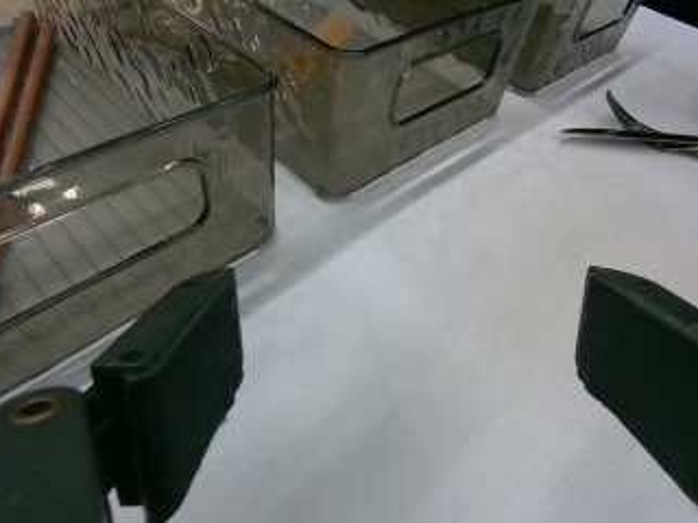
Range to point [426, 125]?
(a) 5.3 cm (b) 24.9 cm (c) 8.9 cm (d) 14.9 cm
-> b
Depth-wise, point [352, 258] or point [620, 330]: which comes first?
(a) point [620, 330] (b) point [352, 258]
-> a
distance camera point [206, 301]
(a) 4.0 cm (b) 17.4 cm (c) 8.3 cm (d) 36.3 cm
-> c
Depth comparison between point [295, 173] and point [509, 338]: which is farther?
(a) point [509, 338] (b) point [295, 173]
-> b
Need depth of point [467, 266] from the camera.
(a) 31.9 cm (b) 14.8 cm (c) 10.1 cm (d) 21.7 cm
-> d
